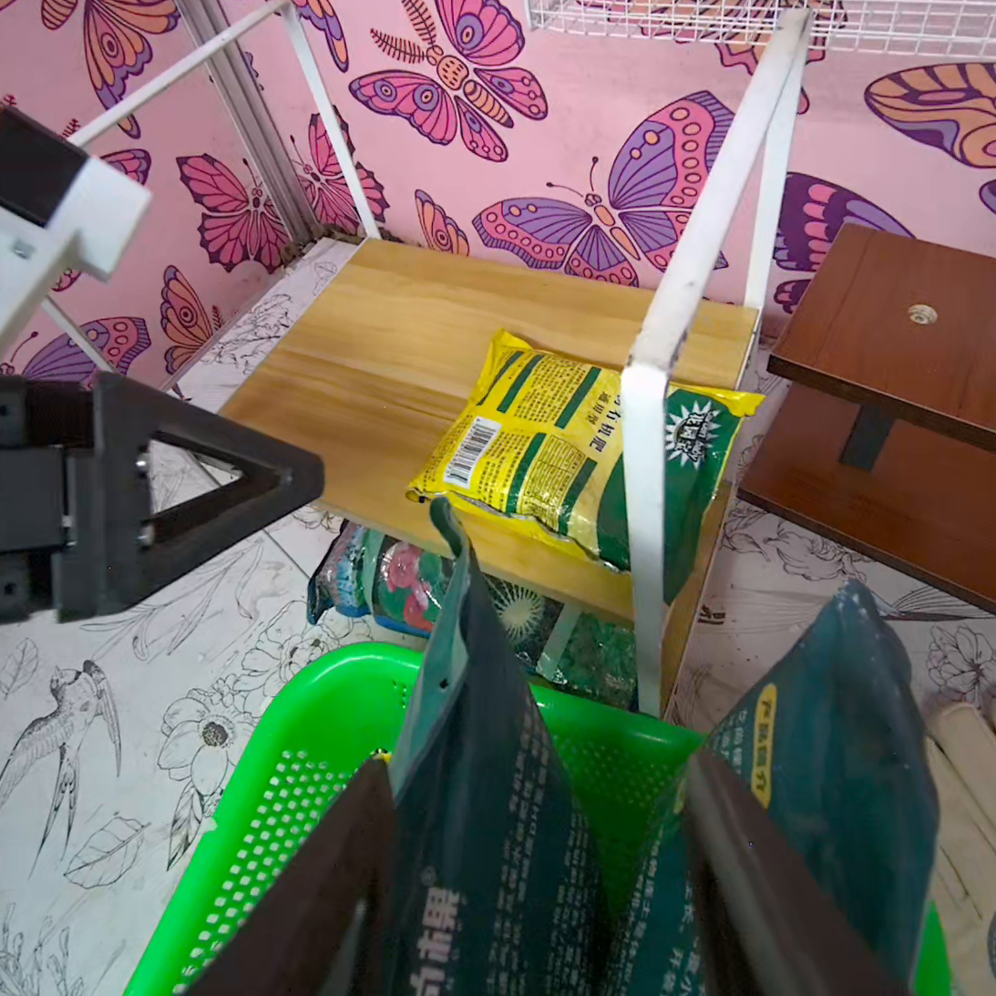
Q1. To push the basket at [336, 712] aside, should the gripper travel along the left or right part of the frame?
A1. left

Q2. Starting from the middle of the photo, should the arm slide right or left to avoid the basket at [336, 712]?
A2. right

